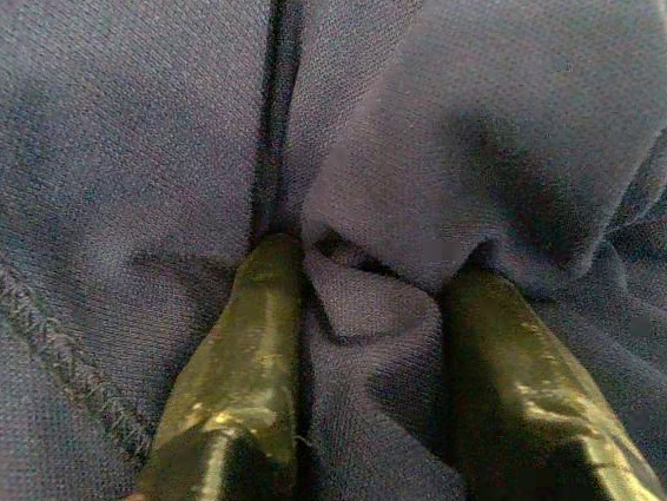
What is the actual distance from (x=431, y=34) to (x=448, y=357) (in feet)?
0.15

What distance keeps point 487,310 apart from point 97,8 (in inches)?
2.66

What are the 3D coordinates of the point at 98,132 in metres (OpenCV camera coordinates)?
(-0.034, -0.017, 0.069)

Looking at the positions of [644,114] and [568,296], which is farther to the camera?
[568,296]

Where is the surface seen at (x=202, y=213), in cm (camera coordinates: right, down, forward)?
(-2.3, -0.7, 8.4)

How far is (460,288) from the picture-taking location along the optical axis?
0.242 ft

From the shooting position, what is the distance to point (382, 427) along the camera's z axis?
0.06 meters

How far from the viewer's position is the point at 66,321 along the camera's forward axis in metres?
0.07

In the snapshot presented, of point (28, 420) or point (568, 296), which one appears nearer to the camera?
point (28, 420)

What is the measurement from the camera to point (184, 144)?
0.08 m

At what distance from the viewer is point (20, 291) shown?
0.07m

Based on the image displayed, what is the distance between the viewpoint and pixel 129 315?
7.5 cm

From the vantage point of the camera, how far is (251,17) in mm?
74

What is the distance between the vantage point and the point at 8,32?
0.06 metres

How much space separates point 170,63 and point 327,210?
33mm

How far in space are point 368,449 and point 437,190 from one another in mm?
37
